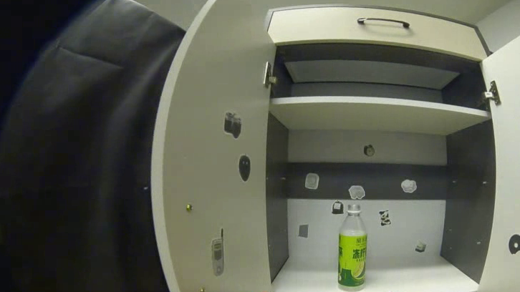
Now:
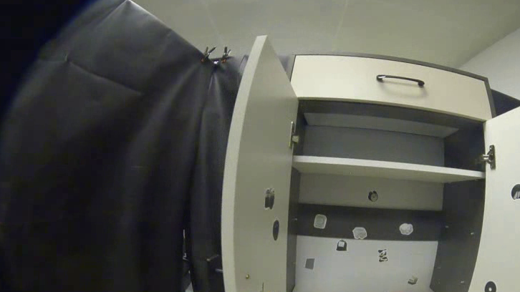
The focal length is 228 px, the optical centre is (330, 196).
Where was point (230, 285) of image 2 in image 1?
[156, 205]
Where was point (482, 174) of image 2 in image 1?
[487, 113]
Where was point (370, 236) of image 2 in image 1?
[369, 196]
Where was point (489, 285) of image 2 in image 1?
[514, 239]
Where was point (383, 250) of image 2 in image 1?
[385, 212]
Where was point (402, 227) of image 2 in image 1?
[404, 185]
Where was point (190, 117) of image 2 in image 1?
hidden
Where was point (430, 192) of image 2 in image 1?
[431, 145]
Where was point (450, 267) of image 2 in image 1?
[462, 229]
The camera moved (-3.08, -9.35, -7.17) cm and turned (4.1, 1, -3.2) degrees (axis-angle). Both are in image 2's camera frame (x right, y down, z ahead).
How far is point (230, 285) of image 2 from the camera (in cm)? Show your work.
In image 1: (156, 205)
Lens distortion: too large to triangulate
Estimated depth ≈ 20.4 cm
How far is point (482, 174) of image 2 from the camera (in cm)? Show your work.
In image 1: (487, 113)
Lens distortion: too large to triangulate
Estimated depth ≈ 46.9 cm
